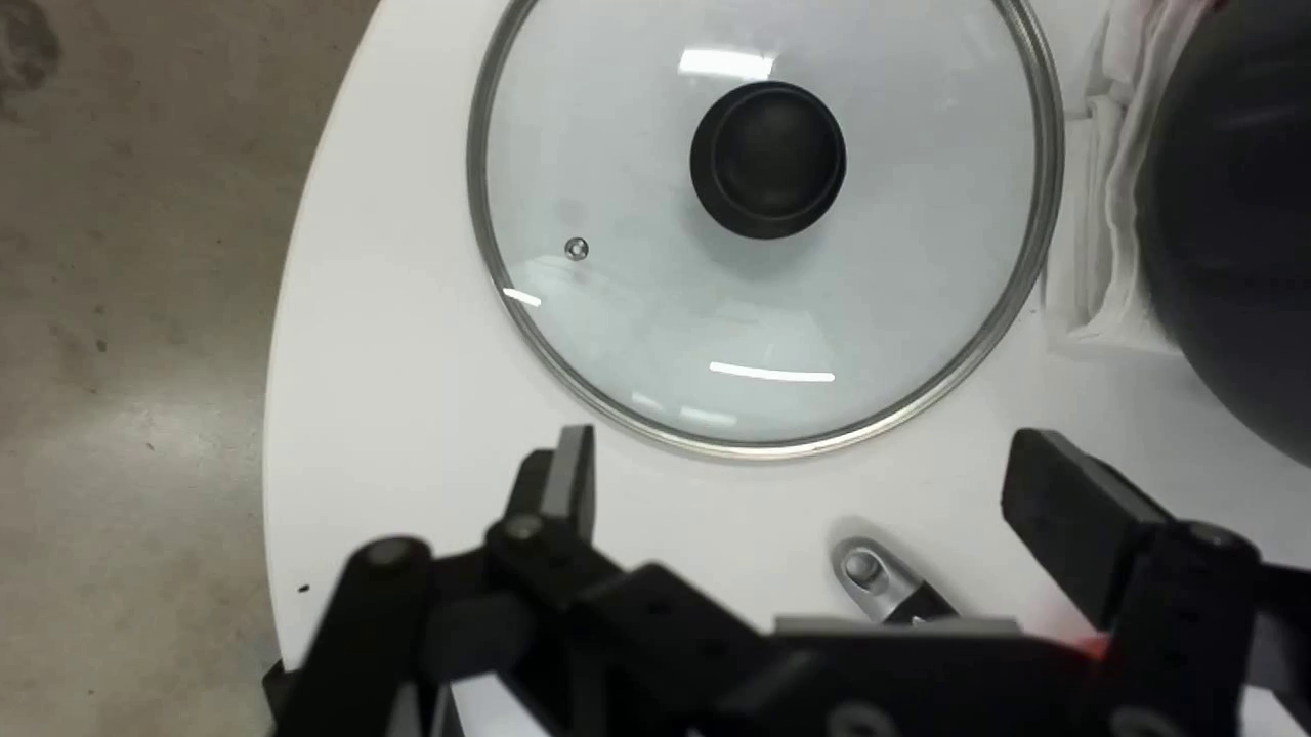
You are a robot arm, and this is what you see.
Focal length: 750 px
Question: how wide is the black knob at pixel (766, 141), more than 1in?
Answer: yes

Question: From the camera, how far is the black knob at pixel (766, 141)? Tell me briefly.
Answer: About 10.8in from the camera.

